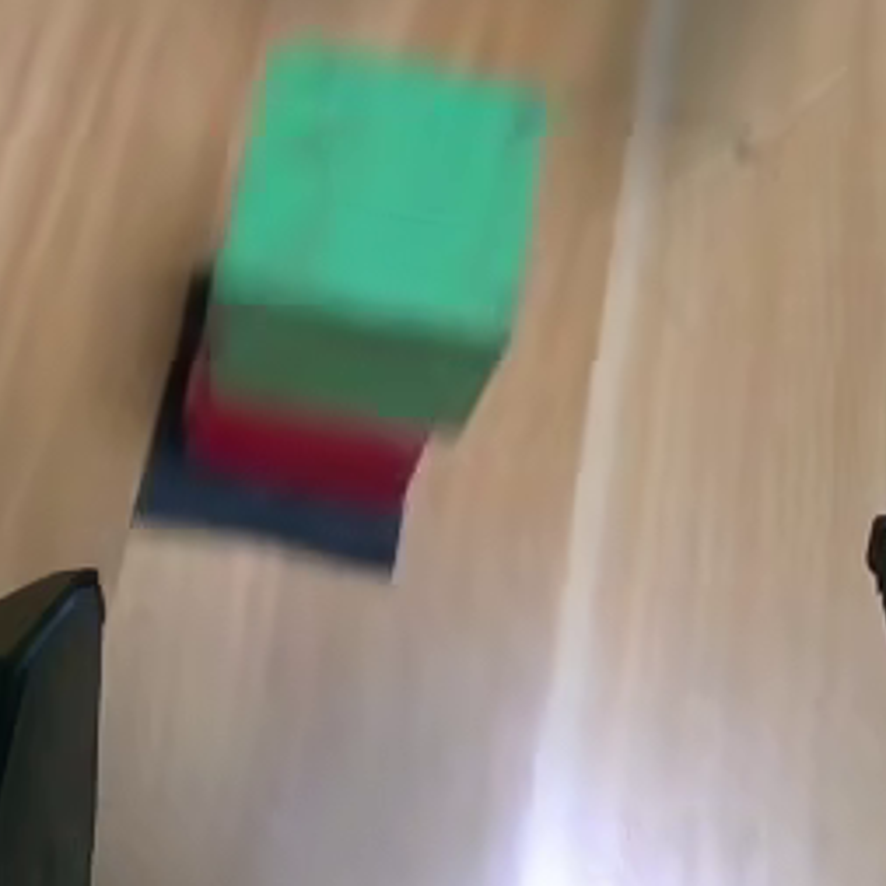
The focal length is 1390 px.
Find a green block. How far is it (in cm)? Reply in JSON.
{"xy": [379, 229], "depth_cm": 18.7}
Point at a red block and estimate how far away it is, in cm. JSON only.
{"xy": [288, 450], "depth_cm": 23.8}
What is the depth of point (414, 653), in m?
0.249
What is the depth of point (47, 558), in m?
0.248
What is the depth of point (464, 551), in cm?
25.6
